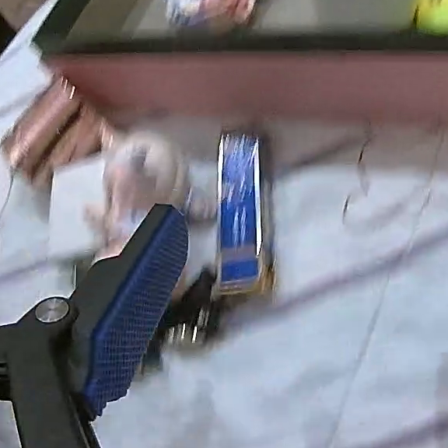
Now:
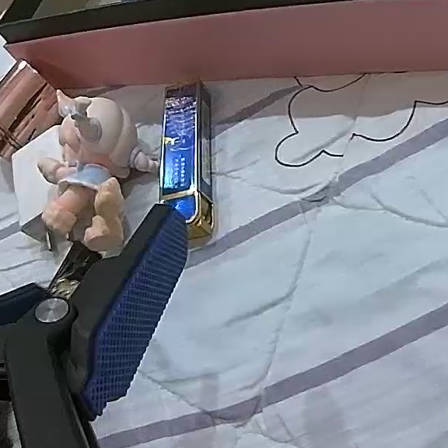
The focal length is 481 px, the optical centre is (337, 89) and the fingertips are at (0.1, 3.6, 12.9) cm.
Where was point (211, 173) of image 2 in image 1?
[273, 225]
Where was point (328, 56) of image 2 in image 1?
[402, 103]
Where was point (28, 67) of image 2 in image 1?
[65, 85]
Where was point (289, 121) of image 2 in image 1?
[359, 172]
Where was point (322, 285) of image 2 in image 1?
[391, 355]
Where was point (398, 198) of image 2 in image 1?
out of view
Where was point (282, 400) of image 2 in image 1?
out of view
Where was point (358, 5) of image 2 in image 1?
[441, 56]
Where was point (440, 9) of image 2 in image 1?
out of view
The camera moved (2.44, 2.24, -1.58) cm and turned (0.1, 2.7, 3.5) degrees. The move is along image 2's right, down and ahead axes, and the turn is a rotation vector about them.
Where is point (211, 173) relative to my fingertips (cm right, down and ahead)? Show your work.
In image 1: (273, 225)
Lens distortion: small
With the camera's turn undone = (273, 225) rotated by (-0.1, -2.7, -3.5) degrees = (258, 231)
Disparity in y = 231 - 173 = 58 px
Pixels from centre = 231 - 89 = 142 px
Depth = (focal length * move down - pixels from centre * move ahead) / disparity = (481 * 2.24 - 142 * (-1.58)) / 58 = (1077.44 - (-224.36)) / 58 = 1301.8 / 58 = 22.4 cm
Right of the camera: about -6.1 cm
Down from the camera: about 4.1 cm
Offset = (right, down, depth) - fingertips = (-6.1, 4.1, 22.4) - (0.1, 3.6, 12.9) = (-6.2, 0.5, 9.5) cm
Between the fingers? no
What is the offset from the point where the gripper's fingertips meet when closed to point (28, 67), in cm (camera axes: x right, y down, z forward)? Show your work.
In image 1: (65, 85)
Lens distortion: too large to triangulate
Estimated depth: about 23.6 cm
Right of the camera: about -17.8 cm
Down from the camera: about -1.3 cm
Offset = (right, down, depth) - fingertips = (-17.8, -1.3, 23.6) - (0.1, 3.6, 12.9) = (-17.9, -4.9, 10.7) cm
Between the fingers? no
